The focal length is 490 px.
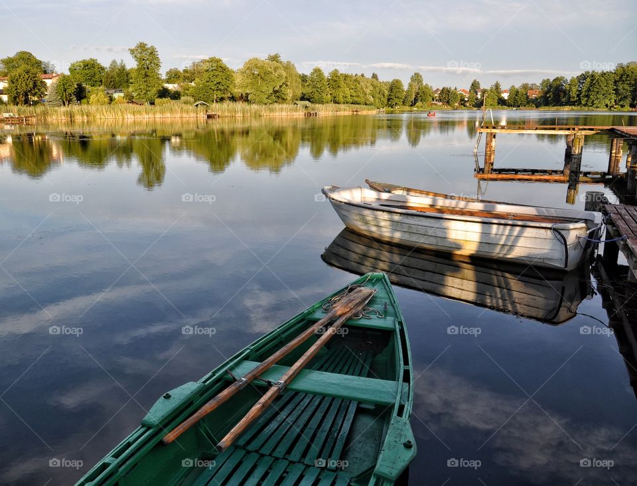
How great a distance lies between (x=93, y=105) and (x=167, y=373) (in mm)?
68850

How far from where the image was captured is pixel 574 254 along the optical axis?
11.8 m

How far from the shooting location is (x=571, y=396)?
7.29 metres

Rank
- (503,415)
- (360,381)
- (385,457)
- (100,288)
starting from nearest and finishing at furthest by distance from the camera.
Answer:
(385,457)
(360,381)
(503,415)
(100,288)

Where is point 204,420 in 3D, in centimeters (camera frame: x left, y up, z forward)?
(117, -182, 507)

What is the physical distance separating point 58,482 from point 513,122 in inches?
2705

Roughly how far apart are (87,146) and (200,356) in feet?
113

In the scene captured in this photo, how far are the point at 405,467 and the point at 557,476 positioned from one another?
8.68ft

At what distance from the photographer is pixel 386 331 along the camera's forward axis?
7.59 metres

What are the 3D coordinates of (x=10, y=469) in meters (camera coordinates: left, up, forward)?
(3.55, -2.61, 5.69)

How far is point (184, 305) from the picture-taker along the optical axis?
1035 centimetres

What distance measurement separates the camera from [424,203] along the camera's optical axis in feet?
48.0

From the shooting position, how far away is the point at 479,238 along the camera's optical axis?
1264 centimetres

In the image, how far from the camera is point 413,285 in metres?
11.7

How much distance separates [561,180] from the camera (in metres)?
25.0

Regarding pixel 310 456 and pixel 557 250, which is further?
pixel 557 250

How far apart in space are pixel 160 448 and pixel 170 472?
29 cm

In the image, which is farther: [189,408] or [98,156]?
[98,156]

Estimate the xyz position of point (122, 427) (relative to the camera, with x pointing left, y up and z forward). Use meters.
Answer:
(2.57, -2.43, 6.47)

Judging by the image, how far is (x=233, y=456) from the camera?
4965mm

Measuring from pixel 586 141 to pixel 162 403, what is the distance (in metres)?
50.0

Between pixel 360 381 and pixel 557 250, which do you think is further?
pixel 557 250

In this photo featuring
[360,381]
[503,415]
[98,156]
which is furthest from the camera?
[98,156]
